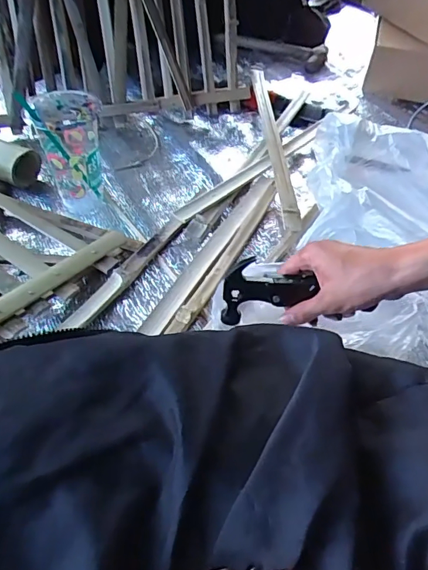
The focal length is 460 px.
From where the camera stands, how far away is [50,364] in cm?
28.2

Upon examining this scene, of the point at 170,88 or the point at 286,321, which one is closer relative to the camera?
the point at 286,321

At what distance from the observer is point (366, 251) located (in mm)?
438

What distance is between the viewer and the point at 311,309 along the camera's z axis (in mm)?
448

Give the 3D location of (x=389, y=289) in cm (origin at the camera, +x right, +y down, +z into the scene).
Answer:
(15.8, 0.4, 41.5)

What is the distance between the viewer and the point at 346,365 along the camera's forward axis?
10.88 inches

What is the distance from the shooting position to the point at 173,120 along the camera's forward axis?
0.850m

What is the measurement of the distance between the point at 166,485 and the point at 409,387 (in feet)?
0.520

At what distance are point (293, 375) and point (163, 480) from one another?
0.358 feet

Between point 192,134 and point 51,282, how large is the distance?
434 millimetres

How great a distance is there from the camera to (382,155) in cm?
71.5

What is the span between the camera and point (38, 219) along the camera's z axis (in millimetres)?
612

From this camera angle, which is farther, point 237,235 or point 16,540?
point 237,235

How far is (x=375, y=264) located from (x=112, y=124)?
0.566m

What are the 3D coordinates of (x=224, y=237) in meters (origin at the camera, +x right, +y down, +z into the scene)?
(0.014, -0.066, 0.636)

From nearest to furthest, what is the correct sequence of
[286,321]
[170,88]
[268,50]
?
[286,321], [170,88], [268,50]

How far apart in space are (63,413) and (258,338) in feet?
0.488

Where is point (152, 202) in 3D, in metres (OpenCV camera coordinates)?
(-0.093, -0.123, 0.688)

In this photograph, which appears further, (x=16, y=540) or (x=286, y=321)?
(x=286, y=321)

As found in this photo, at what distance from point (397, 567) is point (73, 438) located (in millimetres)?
179

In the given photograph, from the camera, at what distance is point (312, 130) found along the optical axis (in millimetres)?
854

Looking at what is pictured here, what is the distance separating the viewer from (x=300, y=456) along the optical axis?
24.5cm

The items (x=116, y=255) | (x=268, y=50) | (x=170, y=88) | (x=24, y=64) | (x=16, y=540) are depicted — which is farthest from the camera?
(x=268, y=50)
